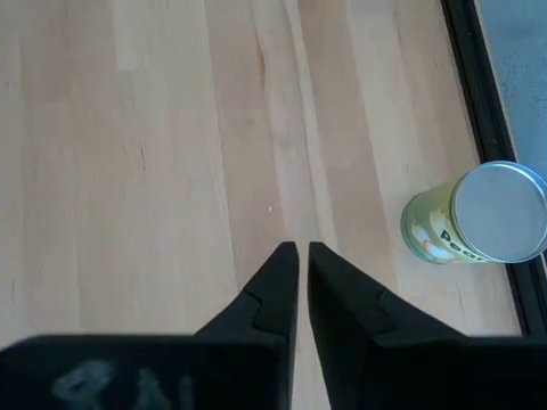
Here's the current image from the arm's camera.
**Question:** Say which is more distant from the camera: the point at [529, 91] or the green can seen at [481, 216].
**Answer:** The point at [529, 91]

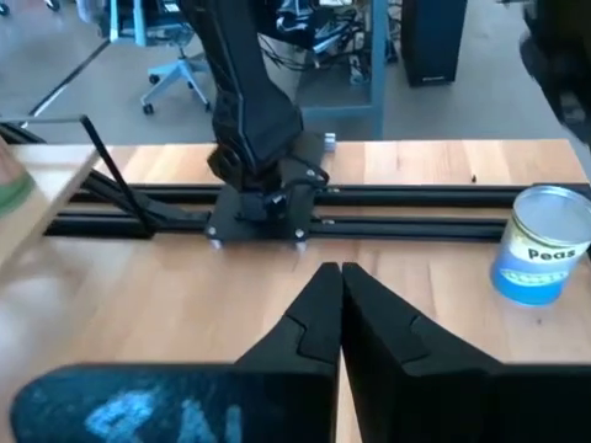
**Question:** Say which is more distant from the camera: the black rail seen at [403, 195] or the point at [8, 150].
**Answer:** The black rail seen at [403, 195]

